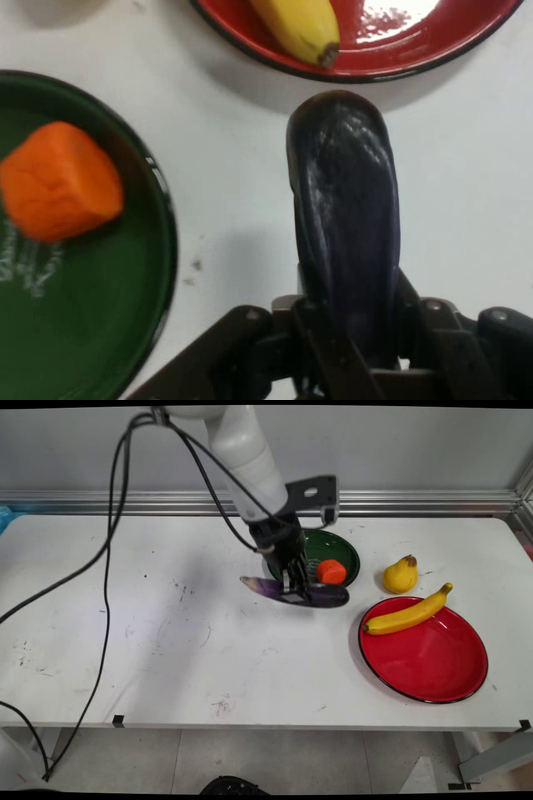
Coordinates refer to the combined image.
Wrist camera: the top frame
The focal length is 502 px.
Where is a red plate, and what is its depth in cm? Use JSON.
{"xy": [417, 50], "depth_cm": 31.8}
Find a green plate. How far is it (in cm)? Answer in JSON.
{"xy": [126, 293], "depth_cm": 30.9}
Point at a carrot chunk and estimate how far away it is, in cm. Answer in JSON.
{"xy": [58, 191], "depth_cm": 27.2}
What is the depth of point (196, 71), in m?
0.34
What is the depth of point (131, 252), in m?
0.31
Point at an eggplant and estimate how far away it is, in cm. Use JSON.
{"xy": [345, 225], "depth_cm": 15.3}
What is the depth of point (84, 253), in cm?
31.5
